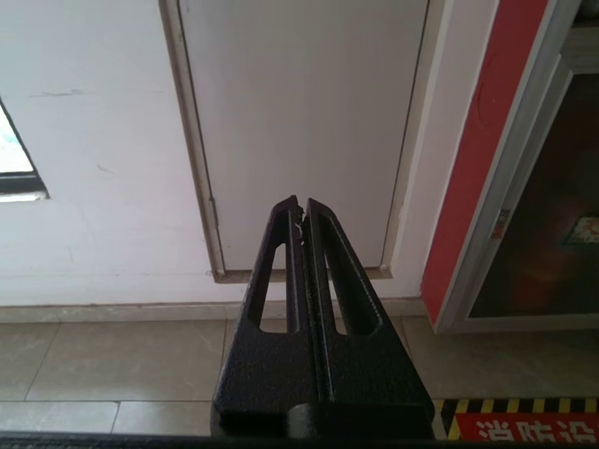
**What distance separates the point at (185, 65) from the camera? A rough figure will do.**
It's roughly 35 inches from the lens.

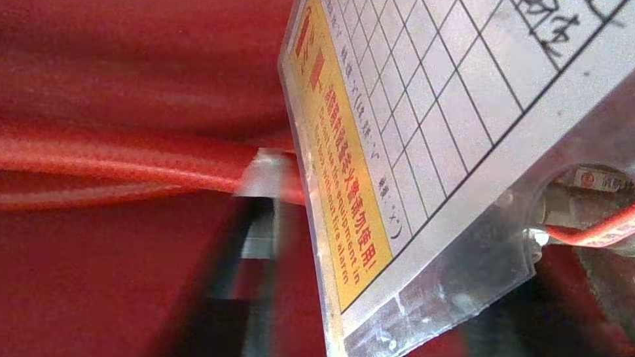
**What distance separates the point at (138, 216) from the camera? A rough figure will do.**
It's roughly 10 inches from the lens.

